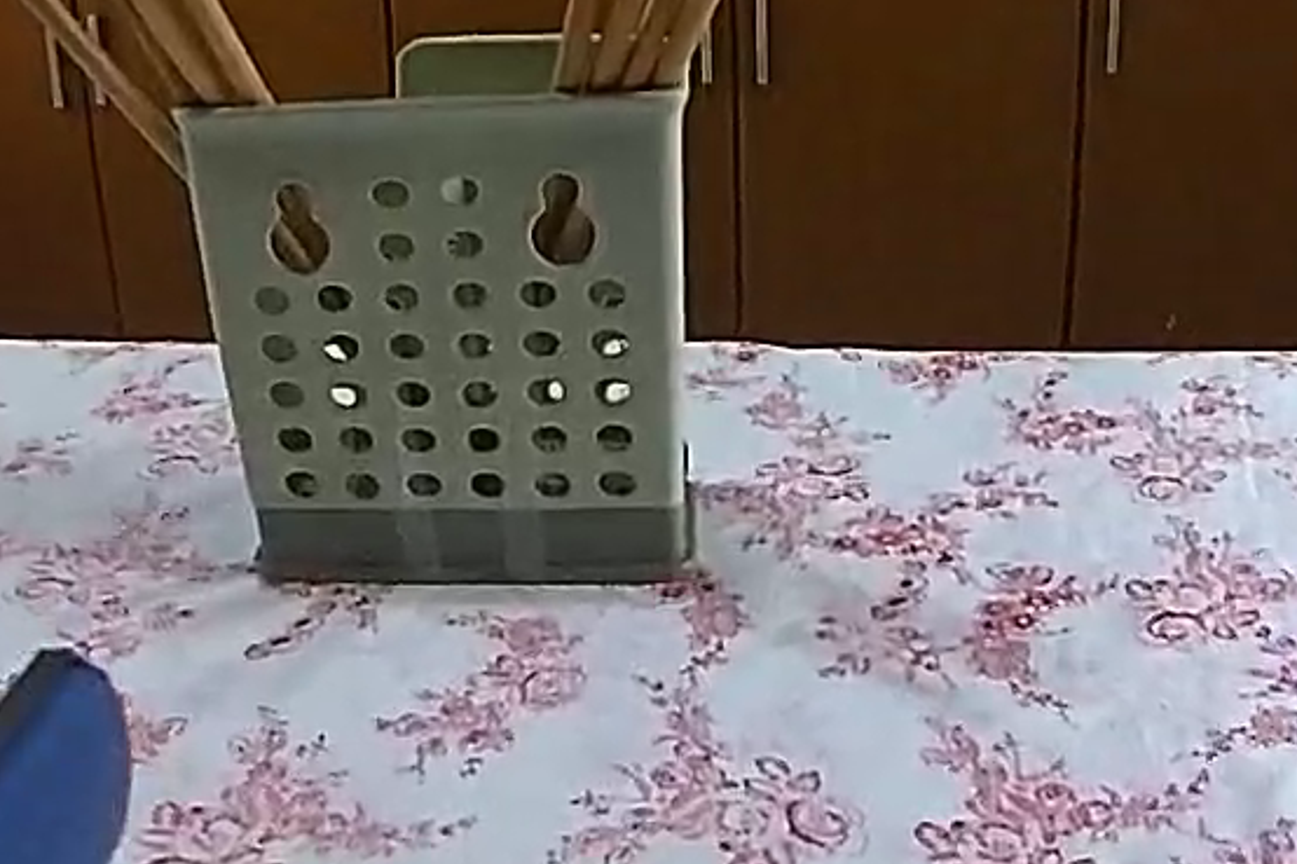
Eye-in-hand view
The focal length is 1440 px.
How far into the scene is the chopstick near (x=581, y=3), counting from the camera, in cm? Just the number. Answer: 33.5
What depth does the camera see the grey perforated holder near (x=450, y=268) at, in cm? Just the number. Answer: 35.9
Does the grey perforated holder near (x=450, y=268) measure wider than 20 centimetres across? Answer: No.
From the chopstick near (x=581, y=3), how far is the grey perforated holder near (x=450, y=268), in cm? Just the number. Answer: 7.6
